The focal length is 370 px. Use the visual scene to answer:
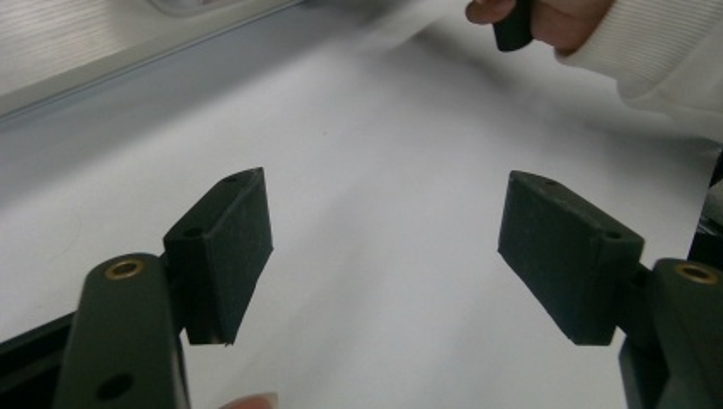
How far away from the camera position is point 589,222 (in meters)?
0.078

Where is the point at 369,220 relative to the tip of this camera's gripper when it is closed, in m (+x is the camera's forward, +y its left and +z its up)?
(0.082, 0.001, -0.013)

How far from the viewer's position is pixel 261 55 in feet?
0.782

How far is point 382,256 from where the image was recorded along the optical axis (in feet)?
0.593

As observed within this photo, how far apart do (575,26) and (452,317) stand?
206 mm

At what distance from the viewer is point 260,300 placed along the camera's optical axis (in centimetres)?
15.7

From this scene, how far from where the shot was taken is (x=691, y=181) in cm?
26.6

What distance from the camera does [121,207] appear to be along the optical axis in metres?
0.166

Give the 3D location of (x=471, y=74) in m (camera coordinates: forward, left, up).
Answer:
(0.278, -0.082, 0.098)

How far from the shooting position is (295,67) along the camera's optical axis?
0.240 meters

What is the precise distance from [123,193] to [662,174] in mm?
339

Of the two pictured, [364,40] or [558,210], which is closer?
[558,210]

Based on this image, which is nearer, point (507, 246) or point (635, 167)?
point (507, 246)

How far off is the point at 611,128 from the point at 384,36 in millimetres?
186

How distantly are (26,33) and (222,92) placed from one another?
0.097 metres

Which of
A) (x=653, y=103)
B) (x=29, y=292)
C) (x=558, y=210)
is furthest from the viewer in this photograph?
(x=653, y=103)

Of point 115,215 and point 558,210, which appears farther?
point 115,215

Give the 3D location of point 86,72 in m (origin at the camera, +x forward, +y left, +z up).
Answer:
(0.189, 0.142, 0.068)

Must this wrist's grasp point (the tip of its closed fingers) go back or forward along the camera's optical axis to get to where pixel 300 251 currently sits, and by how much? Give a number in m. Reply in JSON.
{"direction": "forward", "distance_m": 0.065}

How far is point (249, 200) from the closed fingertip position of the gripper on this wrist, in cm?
3.6

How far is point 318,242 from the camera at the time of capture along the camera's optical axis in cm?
17.7

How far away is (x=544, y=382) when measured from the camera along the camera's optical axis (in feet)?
0.540

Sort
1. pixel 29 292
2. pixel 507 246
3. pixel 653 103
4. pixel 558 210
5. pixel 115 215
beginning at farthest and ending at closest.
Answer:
pixel 653 103 → pixel 115 215 → pixel 29 292 → pixel 507 246 → pixel 558 210

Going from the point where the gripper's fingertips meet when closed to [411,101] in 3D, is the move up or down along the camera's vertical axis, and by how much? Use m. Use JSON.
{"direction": "up", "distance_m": 0.064}

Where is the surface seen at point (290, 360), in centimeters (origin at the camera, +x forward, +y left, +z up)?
(14.7, 2.8, -6.2)

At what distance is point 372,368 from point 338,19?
0.242 metres

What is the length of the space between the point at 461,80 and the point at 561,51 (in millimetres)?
71
